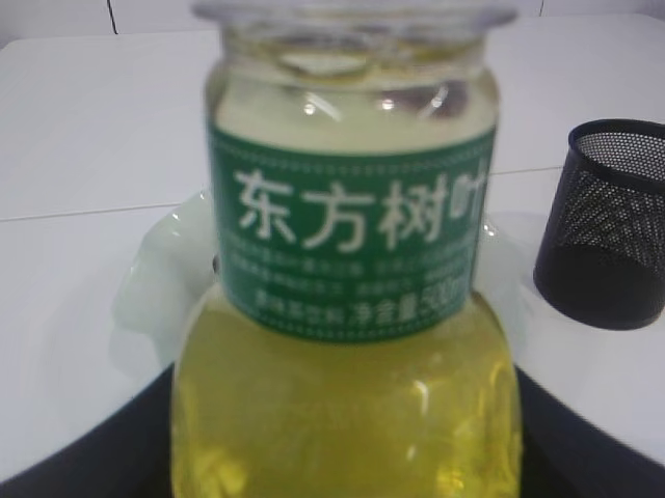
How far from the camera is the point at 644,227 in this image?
27.3 centimetres

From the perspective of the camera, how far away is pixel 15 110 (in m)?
0.603

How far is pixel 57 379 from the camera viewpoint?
11.12 inches

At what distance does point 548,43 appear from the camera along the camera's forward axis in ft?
2.796

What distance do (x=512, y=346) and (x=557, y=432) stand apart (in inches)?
9.45

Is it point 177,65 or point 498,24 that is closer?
point 177,65

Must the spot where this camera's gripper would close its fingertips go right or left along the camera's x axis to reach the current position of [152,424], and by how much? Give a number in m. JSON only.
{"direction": "left", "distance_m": 0.030}

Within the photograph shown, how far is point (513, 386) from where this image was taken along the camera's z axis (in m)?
0.092

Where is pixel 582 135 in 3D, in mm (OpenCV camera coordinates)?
(153, -60, 316)

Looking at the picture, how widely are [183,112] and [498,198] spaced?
37.2 centimetres

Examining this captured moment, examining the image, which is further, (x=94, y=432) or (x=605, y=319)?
(x=605, y=319)

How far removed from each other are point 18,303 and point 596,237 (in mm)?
357

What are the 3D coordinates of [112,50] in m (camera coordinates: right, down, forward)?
(-0.345, -0.285, 0.806)

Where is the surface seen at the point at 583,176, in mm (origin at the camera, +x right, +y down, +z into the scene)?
(137, -31, 283)

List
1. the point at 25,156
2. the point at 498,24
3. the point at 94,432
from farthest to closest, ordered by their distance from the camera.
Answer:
1. the point at 498,24
2. the point at 25,156
3. the point at 94,432

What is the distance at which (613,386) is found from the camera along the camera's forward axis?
0.916ft

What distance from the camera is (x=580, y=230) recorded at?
29.7 centimetres

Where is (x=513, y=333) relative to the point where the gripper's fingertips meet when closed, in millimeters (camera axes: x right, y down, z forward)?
(107, 30, 192)

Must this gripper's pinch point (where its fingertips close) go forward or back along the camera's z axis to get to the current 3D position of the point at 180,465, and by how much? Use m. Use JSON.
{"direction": "back", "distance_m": 0.038}

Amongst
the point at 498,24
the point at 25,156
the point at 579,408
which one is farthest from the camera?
the point at 498,24

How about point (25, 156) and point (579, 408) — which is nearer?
point (579, 408)

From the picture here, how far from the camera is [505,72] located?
728 millimetres

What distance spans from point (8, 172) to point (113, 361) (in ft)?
0.944

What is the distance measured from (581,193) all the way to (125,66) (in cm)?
66.3

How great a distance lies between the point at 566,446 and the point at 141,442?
61 mm

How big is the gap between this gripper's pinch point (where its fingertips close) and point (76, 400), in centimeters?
21.2

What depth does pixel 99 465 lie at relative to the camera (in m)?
0.069
